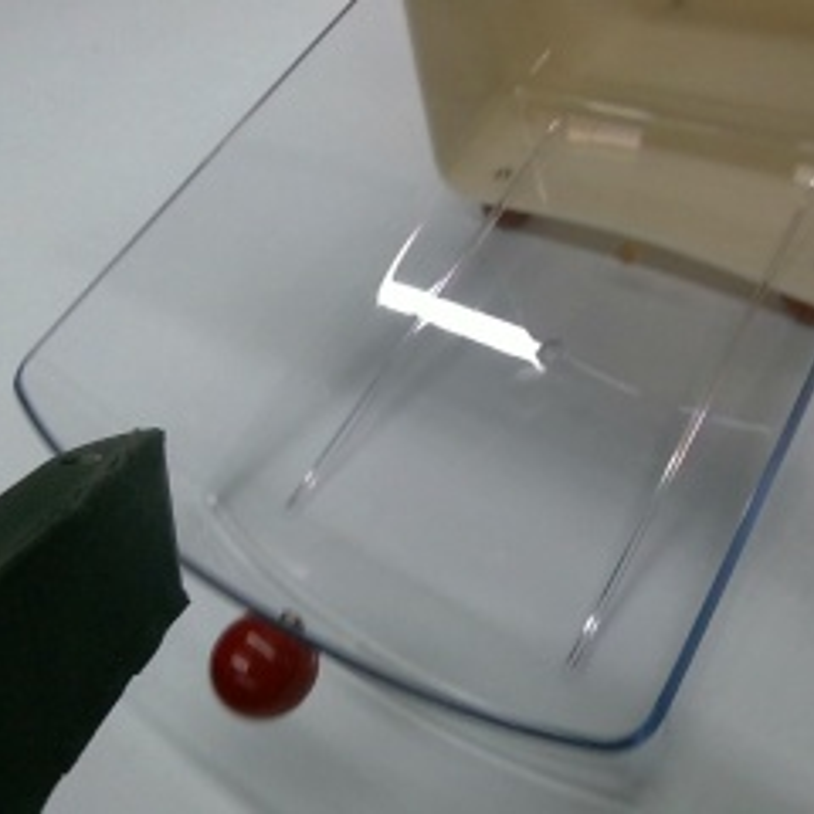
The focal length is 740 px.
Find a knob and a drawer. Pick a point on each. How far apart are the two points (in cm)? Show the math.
Knob: pixel (262, 663), depth ≈ 11.6 cm
Drawer: pixel (486, 442), depth ≈ 18.4 cm
Gap across the image ≈ 4.8 cm
Depth gap = 18.4 - 11.6 = 6.8 cm
Total distance = sqrt(gap across the image^2 + depth gap^2) = sqrt(4.8^2 + 6.8^2) = 8.3 cm
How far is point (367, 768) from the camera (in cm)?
14.1
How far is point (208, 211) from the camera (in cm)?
26.9
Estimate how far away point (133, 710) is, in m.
0.155
